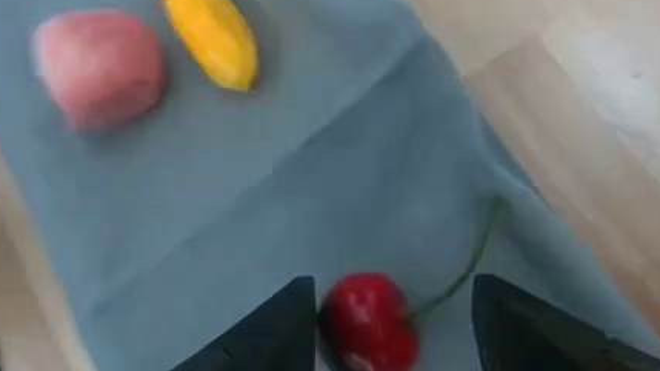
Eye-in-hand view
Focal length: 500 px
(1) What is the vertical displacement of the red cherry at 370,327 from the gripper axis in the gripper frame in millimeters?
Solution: Measured in the wrist cam image, the red cherry at 370,327's vertical distance from the end effector's aim line is 4 millimeters down.
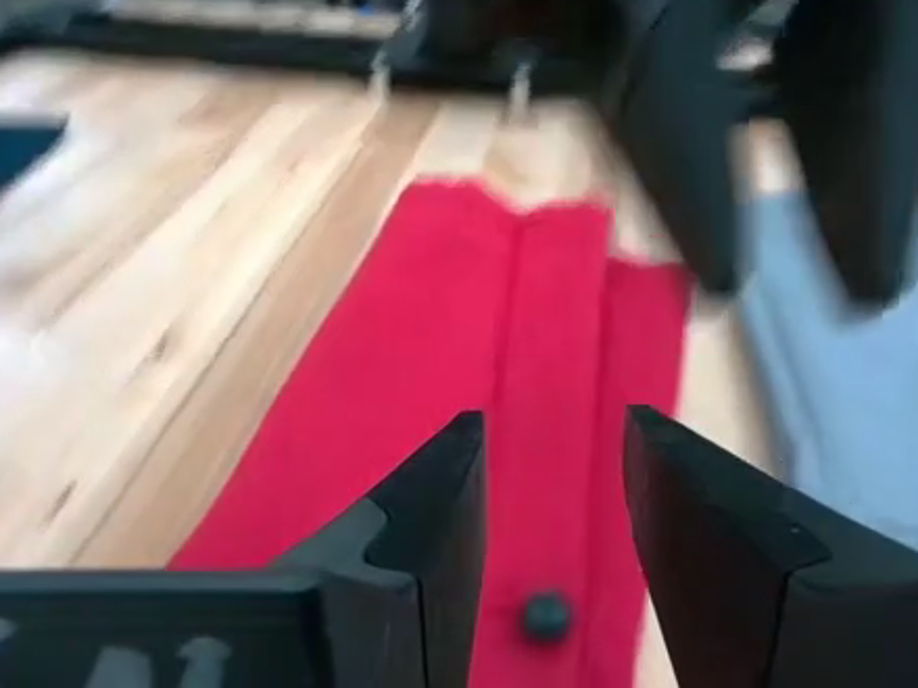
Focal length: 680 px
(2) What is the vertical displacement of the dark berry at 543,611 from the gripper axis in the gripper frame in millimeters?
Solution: Measured in the wrist cam image, the dark berry at 543,611's vertical distance from the end effector's aim line is 87 millimeters down.
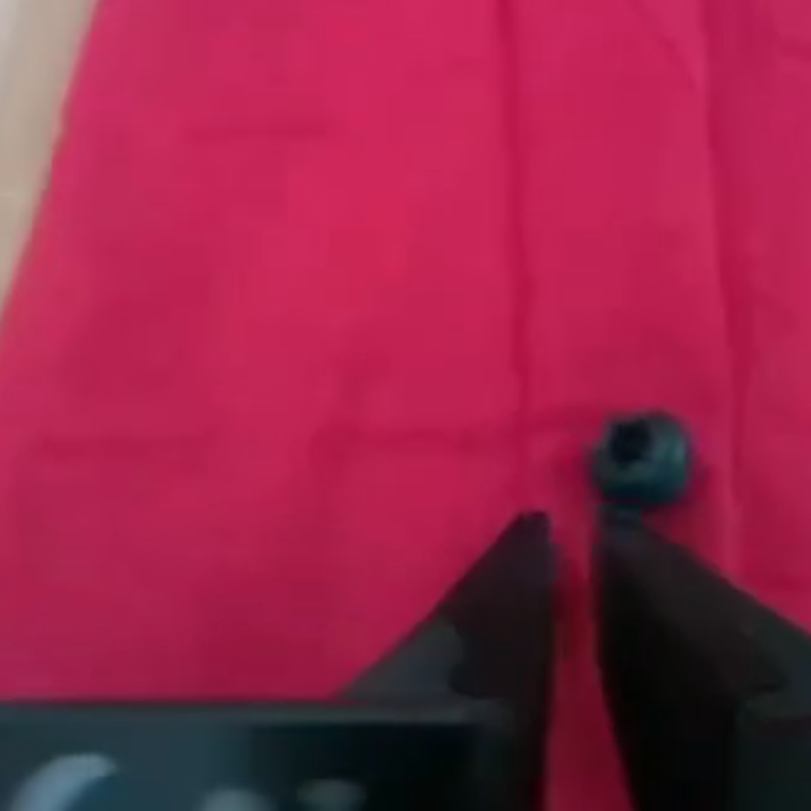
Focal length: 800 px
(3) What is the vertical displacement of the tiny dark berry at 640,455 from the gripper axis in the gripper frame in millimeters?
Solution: Measured in the wrist cam image, the tiny dark berry at 640,455's vertical distance from the end effector's aim line is 9 millimeters up.
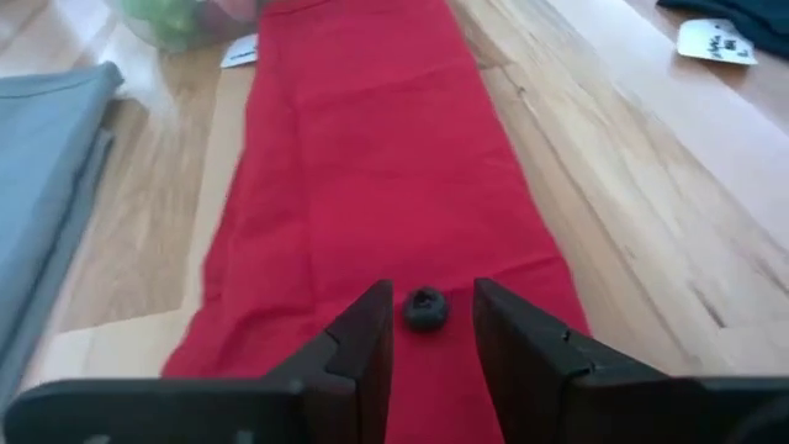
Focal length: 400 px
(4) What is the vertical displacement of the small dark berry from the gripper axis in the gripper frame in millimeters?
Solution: Measured in the wrist cam image, the small dark berry's vertical distance from the end effector's aim line is 14 millimeters down.
